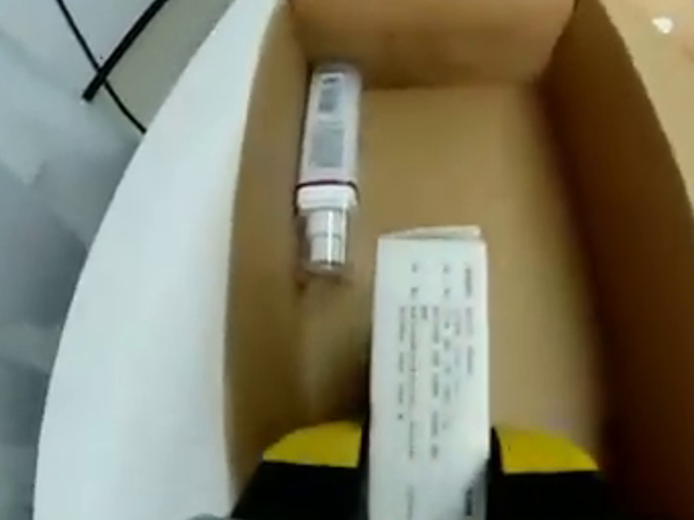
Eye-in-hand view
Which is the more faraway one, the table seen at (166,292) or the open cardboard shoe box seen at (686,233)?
My answer is the table.
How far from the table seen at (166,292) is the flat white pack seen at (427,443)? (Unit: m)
It comes to 0.183 metres.
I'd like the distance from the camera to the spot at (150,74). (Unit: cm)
About 139.6 centimetres.
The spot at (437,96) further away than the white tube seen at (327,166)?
Yep.
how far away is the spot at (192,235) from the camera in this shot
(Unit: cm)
Roughly 23.7 centimetres from the viewpoint.
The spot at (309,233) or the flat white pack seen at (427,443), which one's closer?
The flat white pack seen at (427,443) is nearer.
